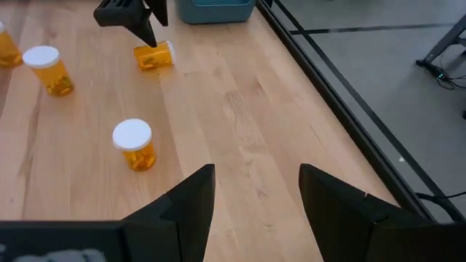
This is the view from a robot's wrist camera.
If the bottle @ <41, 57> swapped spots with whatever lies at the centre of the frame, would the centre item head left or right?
Left
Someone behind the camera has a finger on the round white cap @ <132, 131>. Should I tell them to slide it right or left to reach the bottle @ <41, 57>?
Left
